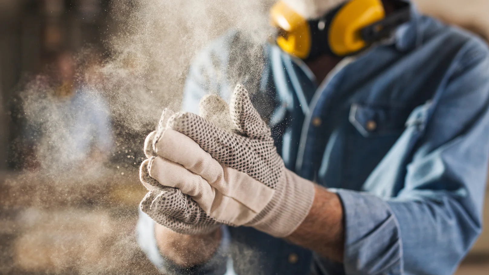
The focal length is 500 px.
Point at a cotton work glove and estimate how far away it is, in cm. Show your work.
Location: (220, 171)
Edges: (145, 146), (311, 202)
Size in pixels = √((311 − 145)² + (202 − 146)²) = 175 px
Actual size ≈ 18.2 cm
Depth = focal length × actual size / size in pixels = 500 × 18.2 / 175 = 52.0 cm
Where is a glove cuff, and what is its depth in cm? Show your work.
Location: (286, 206)
Edges: (266, 232), (306, 179)
Size in pixels = √((306 − 266)² + (232 − 179)²) = 66 px
Actual size ≈ 7.8 cm
Depth = focal length × actual size / size in pixels = 500 × 7.8 / 66 = 59.1 cm
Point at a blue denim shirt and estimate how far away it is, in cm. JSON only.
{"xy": [375, 172], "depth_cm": 76.4}
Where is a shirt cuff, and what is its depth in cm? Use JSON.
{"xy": [363, 248], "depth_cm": 64.3}
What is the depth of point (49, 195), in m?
0.548
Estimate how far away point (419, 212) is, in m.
0.699
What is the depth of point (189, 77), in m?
0.522
